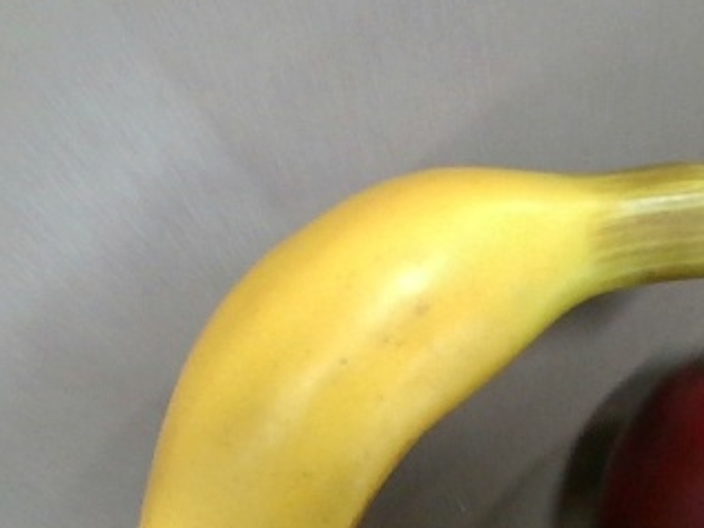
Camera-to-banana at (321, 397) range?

4.7 in

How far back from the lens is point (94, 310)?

6.8 in

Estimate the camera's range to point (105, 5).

6.9 in

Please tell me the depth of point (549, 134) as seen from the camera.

7.4 in

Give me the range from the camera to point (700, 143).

7.6 in

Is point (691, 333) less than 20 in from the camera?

yep

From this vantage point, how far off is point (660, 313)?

7.5 in

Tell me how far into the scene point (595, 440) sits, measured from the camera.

7.4 in

